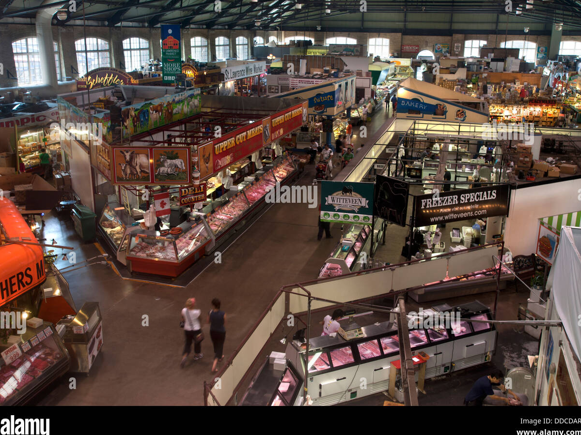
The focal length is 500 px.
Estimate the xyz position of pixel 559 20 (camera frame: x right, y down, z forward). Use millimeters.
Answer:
(27073, -19898, 50313)

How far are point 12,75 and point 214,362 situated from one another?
24.4m

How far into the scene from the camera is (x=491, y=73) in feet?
104

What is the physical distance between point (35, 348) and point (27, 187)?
350 inches

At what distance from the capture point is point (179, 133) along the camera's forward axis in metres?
17.8

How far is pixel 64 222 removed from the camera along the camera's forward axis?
15.0m

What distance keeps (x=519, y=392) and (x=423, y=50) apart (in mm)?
55721

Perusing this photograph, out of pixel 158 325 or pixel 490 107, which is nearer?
pixel 158 325

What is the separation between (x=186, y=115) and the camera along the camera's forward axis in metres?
18.0

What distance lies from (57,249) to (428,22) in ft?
177

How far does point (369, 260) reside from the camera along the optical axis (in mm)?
11911

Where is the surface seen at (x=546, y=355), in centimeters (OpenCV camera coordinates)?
(347, 187, 678)

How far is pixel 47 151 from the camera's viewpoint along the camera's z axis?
64.5ft

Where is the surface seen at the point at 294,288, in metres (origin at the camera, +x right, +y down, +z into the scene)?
(0.06, 1.16, 8.13)

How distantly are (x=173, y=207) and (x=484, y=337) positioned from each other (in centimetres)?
875

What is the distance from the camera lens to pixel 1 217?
9.13 metres

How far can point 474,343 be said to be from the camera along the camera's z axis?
8713 mm

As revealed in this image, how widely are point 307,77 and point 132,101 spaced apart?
9519 mm

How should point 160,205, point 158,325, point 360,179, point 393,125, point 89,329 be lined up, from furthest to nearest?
point 393,125, point 360,179, point 160,205, point 158,325, point 89,329

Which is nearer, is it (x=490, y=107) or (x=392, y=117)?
(x=392, y=117)

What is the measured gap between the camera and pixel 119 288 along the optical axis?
36.9 ft

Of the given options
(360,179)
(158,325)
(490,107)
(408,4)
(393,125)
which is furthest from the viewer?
(408,4)

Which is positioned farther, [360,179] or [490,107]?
[490,107]
